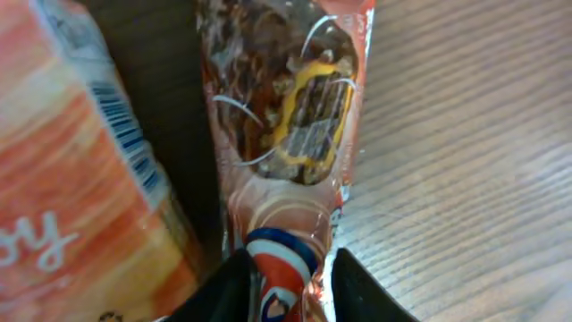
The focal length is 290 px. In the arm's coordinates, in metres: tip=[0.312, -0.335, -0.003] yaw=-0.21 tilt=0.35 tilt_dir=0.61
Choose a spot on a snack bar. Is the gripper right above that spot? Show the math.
Snack bar: at (295, 134)
Where the gripper would land: (285, 264)
Gap right in the image ≈ -0.002 m
Gap up in the image ≈ 0.044 m
Image right, in the arm's axes = (cos(yaw), sin(yaw)) = (cos(-0.21), sin(-0.21)) = (0.978, -0.208)
Image up, in the arm's axes = (-sin(yaw), cos(yaw)) = (0.208, 0.978)
Move = gap right × image right + gap up × image up = -0.002 × (0.978, -0.208) + 0.044 × (0.208, 0.978) = (0.007, 0.043) m
New position = tip + move = (0.312, -0.335) + (0.007, 0.043) = (0.319, -0.292) m
Length of the move = √(0.007² + 0.043²) = 0.044 m
Lined up (within 0.02 m)? 0.044 ≥ 0.02, so no
